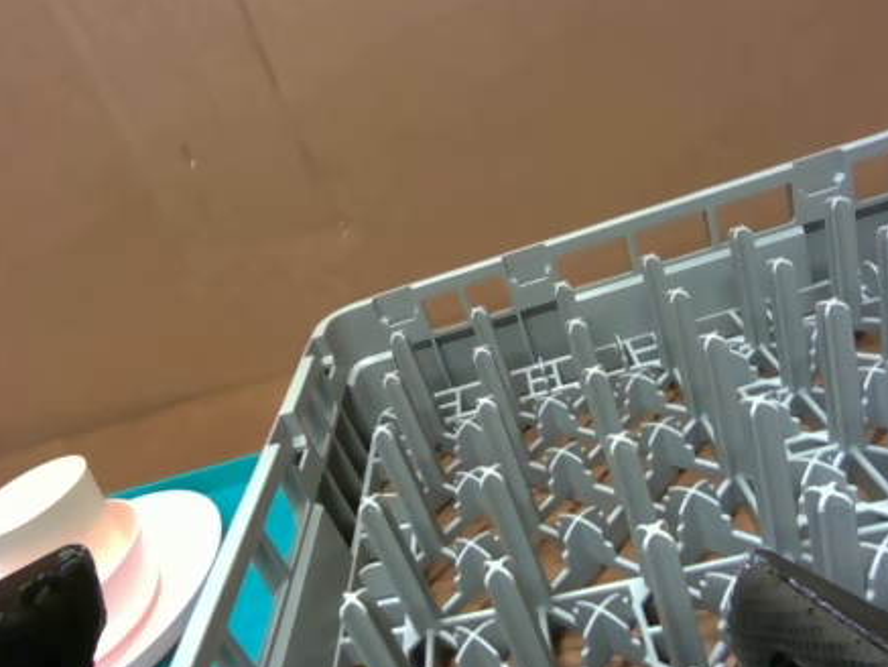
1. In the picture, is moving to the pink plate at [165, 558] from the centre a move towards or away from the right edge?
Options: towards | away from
away from
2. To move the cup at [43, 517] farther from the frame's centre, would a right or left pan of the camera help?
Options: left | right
right
